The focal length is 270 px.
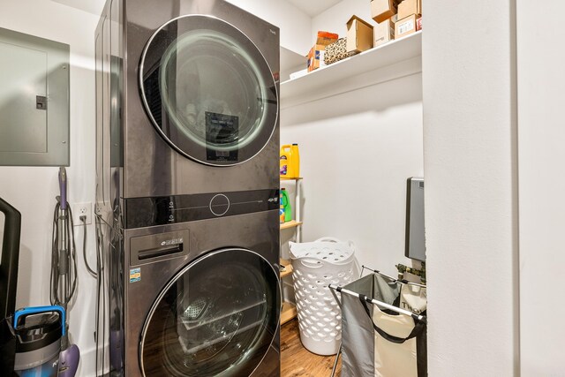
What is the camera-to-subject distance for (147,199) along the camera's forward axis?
99 cm

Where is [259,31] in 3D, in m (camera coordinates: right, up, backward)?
(-0.11, 0.76, -1.29)

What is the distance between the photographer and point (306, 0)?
7.23 ft

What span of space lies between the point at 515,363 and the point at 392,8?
5.86 feet

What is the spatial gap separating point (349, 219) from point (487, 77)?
1649 mm

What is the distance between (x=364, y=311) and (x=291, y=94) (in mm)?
1890

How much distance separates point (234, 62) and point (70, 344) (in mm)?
1661

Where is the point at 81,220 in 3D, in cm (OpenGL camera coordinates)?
(-119, -19, -158)

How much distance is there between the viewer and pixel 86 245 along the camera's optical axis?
160 cm

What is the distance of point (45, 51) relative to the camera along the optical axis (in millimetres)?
1460

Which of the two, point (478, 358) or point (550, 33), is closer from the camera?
point (550, 33)

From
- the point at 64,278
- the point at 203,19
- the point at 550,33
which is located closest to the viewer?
the point at 550,33

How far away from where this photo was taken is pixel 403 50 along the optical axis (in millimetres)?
1623

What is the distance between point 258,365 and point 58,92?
182 cm

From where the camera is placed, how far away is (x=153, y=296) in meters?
1.01

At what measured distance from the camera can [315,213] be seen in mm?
2387

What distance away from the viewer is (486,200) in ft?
1.85

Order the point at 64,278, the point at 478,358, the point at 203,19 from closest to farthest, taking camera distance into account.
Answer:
the point at 478,358
the point at 203,19
the point at 64,278

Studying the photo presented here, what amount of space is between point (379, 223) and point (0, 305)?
2015mm

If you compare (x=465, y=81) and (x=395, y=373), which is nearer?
(x=465, y=81)

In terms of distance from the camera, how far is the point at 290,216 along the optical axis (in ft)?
7.57

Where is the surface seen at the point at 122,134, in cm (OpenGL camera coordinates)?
(-57, 19, -95)
